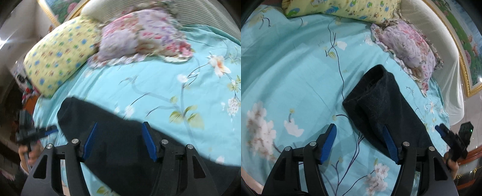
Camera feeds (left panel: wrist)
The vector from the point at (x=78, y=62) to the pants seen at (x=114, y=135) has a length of 424 millimetres.
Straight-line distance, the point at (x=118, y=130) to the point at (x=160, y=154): 126 millimetres.
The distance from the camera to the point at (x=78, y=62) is 431 millimetres.
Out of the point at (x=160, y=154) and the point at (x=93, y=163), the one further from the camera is the point at (x=93, y=163).
